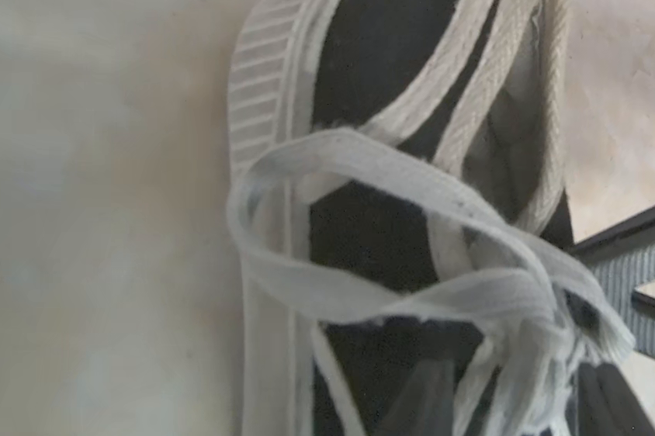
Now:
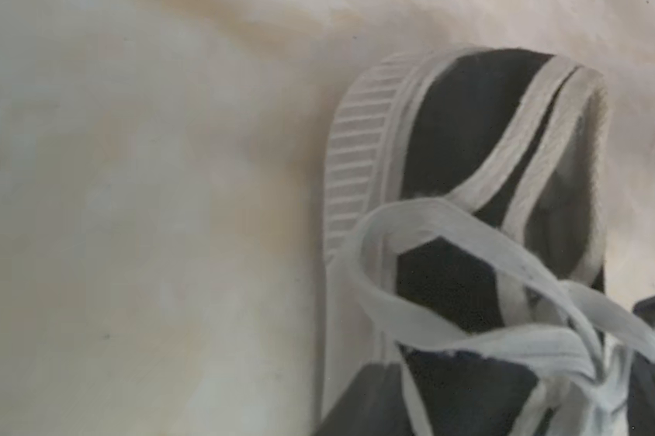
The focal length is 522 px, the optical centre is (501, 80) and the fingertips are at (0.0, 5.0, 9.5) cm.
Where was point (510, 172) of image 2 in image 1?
[444, 94]
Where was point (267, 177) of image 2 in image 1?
[155, 121]
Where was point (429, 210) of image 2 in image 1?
[333, 145]
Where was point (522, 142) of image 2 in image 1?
[459, 57]
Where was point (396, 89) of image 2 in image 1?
[302, 3]
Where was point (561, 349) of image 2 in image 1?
[511, 295]
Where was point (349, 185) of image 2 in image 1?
[254, 124]
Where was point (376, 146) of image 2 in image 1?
[280, 74]
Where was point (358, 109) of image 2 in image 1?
[261, 31]
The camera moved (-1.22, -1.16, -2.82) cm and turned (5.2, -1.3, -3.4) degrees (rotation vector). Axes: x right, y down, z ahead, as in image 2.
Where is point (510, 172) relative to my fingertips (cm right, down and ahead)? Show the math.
In image 1: (444, 94)
Lens distortion: small
Corrected for the turn = (444, 94) rotated by (-5.2, 1.3, 3.4) degrees = (453, 138)
Disparity in x = 453 − 510 = -57 px
Pixels from centre = 453 − 501 = -48 px
Depth = (focal length × move right − pixels from centre × move ahead) ÷ disparity = (522 × (-1.22) − (-48) × (-2.82)) ÷ (-57) = (-636.84 − 135.36) ÷ (-57) = -772.2 ÷ (-57) = 13.5 cm
Right of the camera ≈ 0.2 cm
Down from the camera ≈ 2.2 cm
From the fingertips = (right, down, depth) − fingertips = (0.2, 2.2, 13.5) − (0.0, 5.0, 9.5) = (0.2, -2.8, 4.0) cm
Between the fingers? no
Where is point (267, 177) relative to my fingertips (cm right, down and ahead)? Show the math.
In image 1: (155, 121)
Lens distortion: small
Corrected for the turn = (155, 121) rotated by (-5.2, 1.3, 3.4) degrees = (165, 148)
Disparity in x = 165 − 267 = -102 px
Pixels from centre = 165 − 501 = -336 px
Depth = (focal length × move right − pixels from centre × move ahead) ÷ disparity = (522 × (-1.22) − (-336) × (-2.82)) ÷ (-102) = (-636.84 − 947.52) ÷ (-102) = -1584.36 ÷ (-102) = 15.5 cm
Right of the camera ≈ -7.0 cm
Down from the camera ≈ 2.7 cm
From the fingertips = (right, down, depth) − fingertips = (-7.0, 2.7, 15.5) − (0.0, 5.0, 9.5) = (-7.0, -2.3, 6.0) cm
Between the fingers? no
